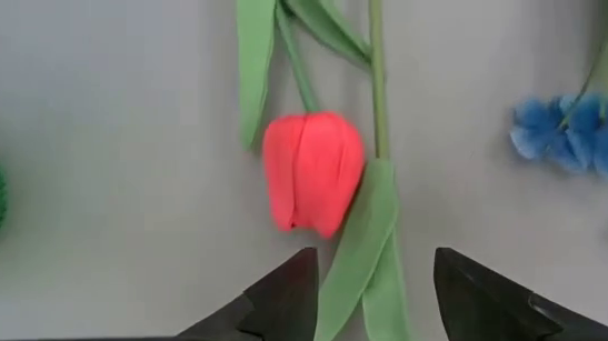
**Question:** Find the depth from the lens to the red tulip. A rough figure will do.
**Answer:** 12 centimetres.

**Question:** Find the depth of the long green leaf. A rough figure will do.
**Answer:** 14 centimetres.

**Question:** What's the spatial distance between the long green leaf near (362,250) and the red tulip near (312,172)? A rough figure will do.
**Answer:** 4 centimetres.

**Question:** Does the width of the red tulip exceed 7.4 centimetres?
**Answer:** No.

